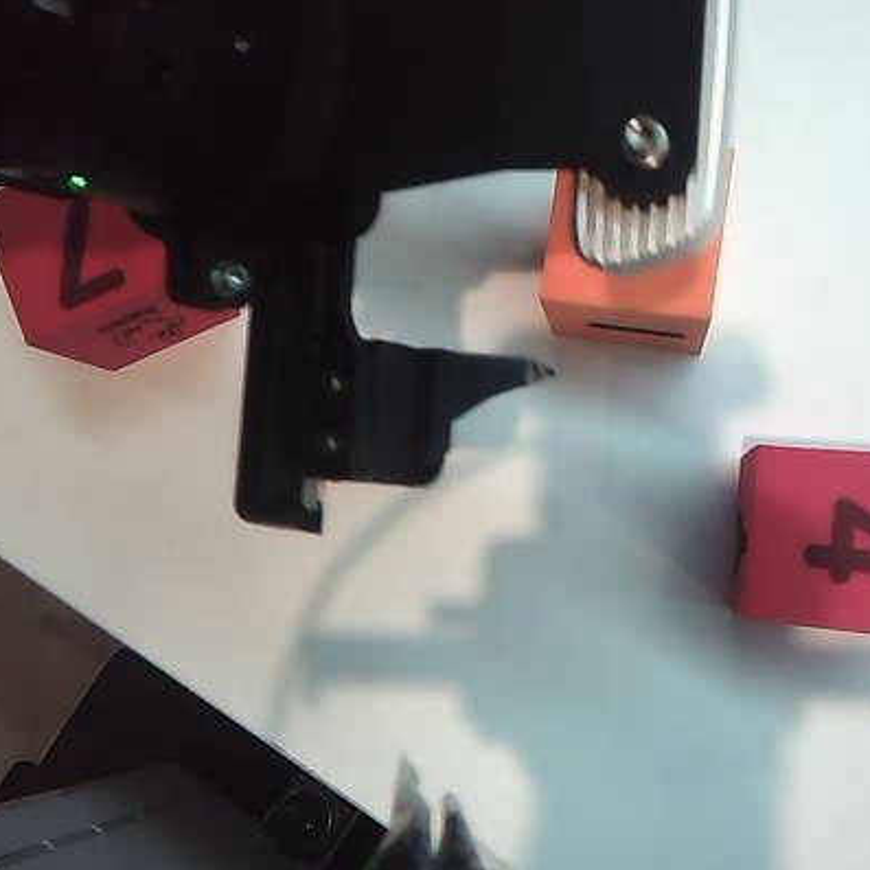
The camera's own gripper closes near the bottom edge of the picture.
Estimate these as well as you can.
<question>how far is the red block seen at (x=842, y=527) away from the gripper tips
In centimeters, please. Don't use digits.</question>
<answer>twenty centimetres</answer>
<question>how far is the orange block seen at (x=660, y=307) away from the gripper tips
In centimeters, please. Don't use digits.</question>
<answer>twenty-one centimetres</answer>
